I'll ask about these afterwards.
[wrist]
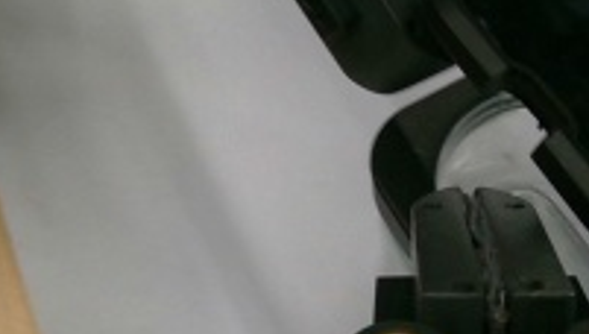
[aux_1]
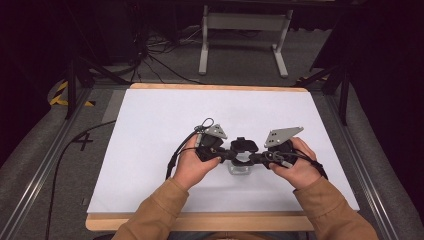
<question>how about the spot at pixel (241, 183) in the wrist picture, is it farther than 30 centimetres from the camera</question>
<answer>no</answer>
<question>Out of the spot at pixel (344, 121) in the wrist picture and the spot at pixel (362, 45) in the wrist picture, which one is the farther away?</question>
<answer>the spot at pixel (344, 121) in the wrist picture</answer>
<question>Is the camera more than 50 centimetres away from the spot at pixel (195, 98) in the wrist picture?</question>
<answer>no</answer>
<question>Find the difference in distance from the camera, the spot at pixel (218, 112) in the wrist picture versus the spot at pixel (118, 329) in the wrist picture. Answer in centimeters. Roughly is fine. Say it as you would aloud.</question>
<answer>four centimetres</answer>
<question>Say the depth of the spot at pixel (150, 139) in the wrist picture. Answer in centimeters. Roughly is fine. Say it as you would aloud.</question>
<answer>twenty-six centimetres</answer>
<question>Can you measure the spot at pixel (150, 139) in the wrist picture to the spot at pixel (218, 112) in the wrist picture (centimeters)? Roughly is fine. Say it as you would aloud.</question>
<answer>three centimetres</answer>
